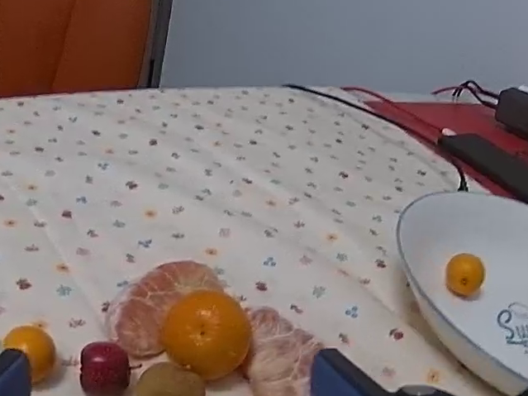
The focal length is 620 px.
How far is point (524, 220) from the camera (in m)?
0.384
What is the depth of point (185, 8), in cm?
189.5
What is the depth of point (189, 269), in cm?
30.8
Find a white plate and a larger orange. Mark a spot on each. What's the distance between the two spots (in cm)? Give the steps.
White plate: pixel (430, 231), depth ≈ 36.1 cm
Larger orange: pixel (206, 332), depth ≈ 25.5 cm
Gap in the image plane ≈ 15.1 cm
Depth gap = 36.1 − 25.5 = 10.6 cm
Distance = √(gap in the image plane² + depth gap²) = √(15.1² + 10.6²) = 18.4 cm
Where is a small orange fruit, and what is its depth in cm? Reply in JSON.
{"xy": [465, 274], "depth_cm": 33.3}
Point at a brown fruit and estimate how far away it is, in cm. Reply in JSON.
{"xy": [170, 393], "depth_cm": 23.4}
